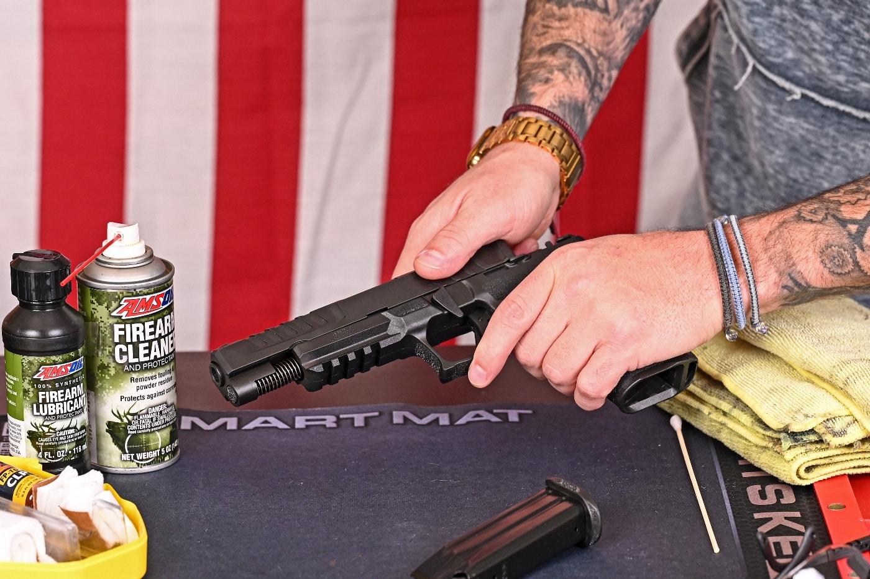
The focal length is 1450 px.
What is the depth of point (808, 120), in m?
0.838
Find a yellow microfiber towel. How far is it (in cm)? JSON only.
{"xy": [778, 391], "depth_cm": 69.5}
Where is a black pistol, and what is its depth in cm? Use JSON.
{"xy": [407, 333], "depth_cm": 68.3}
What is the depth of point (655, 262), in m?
0.699
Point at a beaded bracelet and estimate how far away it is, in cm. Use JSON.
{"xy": [749, 278], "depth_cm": 68.9}
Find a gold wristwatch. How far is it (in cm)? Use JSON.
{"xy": [537, 137], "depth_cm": 81.5}
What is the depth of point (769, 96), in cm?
85.0
